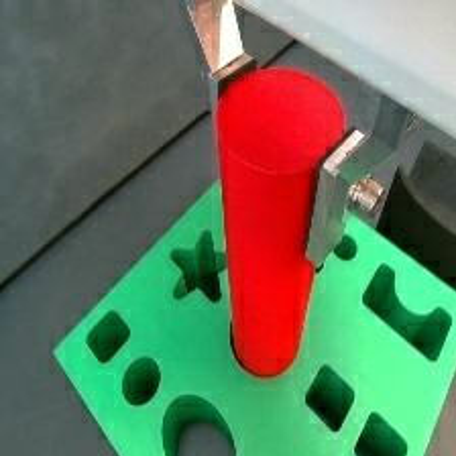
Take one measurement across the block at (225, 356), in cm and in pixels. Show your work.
True size ≈ 24.9 cm
Endpoints: (93, 307), (431, 433)
Apparent size = √((431 − 93)² + (433 − 307)²) = 361 px
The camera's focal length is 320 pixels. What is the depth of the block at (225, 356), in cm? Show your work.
Distance from the camera = focal length × true size / apparent size = 320 × 24.9 / 361 = 22.1 cm
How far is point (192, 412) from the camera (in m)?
0.241
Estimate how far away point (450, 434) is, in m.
0.250
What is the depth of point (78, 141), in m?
0.340
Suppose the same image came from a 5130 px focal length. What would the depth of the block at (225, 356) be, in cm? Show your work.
Distance from the camera = focal length × true size / apparent size = 5130 × 24.9 / 361 = 353.8 cm
